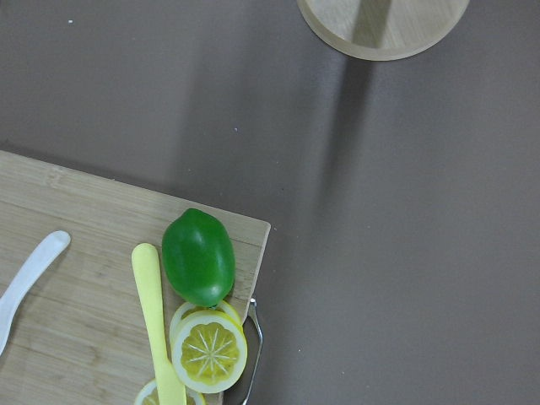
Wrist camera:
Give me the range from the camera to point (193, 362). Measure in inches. approximately 11.5 inches
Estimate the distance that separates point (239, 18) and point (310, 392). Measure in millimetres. approximately 319 millimetres
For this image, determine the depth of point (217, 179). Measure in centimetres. approximately 33.1 centimetres
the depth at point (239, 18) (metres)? approximately 0.336 metres
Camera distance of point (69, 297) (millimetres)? approximately 320 millimetres
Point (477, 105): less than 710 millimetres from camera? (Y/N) Y
